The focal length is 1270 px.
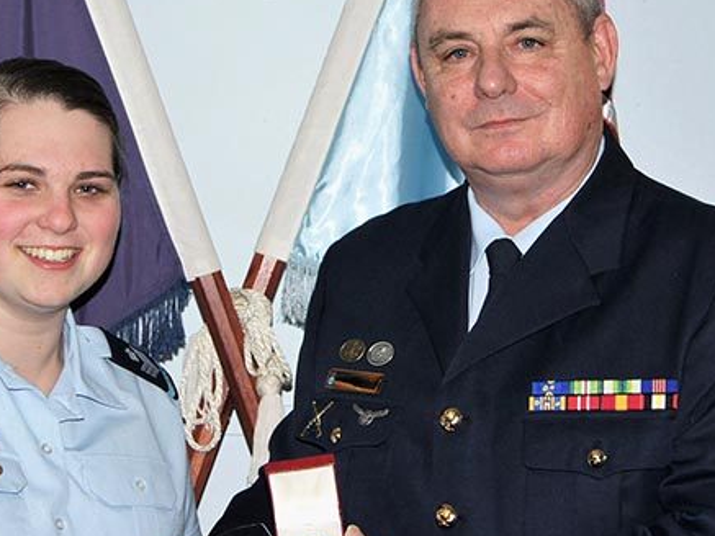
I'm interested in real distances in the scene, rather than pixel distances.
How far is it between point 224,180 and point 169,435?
3.15ft

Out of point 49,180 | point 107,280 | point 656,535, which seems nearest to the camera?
point 656,535

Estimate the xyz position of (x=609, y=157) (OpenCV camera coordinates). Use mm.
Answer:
(384, -169, 1969)

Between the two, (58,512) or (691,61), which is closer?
(58,512)

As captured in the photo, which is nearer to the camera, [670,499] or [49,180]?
[670,499]

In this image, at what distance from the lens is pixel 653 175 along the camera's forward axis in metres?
3.09

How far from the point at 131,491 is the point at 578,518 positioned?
2.46 ft

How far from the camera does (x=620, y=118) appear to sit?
10.1 feet

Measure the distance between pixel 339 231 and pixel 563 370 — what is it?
42.1 inches

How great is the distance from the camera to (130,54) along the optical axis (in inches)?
107

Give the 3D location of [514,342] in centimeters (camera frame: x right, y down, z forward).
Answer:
(22, 11, 182)

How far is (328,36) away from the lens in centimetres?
308

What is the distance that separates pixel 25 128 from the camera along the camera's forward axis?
201 centimetres

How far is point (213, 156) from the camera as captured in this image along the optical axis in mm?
3079

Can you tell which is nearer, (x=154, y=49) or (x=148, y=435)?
(x=148, y=435)

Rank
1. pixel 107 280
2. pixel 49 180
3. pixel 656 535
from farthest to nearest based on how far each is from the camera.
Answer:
1. pixel 107 280
2. pixel 49 180
3. pixel 656 535

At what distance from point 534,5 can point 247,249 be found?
134 cm

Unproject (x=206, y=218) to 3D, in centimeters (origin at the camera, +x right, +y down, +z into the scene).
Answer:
(-37, -12, 308)

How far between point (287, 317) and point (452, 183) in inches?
18.5

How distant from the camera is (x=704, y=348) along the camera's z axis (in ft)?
5.62

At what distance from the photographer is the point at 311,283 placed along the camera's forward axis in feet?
9.17

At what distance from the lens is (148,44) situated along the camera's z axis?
307cm

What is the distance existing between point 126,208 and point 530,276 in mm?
1171
